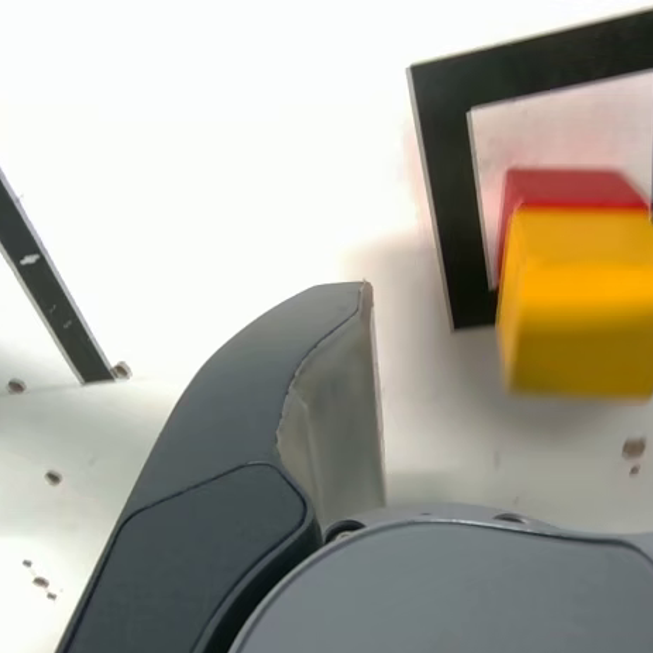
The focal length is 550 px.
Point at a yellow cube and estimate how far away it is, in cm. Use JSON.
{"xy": [597, 281], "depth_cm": 13.4}
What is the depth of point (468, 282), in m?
0.226
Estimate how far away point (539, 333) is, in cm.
14.2
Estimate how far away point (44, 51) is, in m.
0.197
